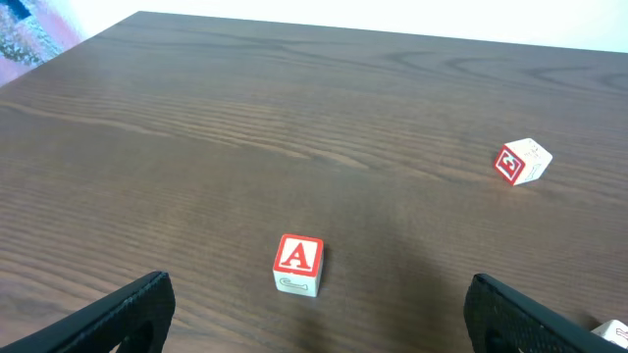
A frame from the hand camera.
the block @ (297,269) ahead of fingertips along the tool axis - 9.3 centimeters
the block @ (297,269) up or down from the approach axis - down
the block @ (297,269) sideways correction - left by 1.2 centimeters
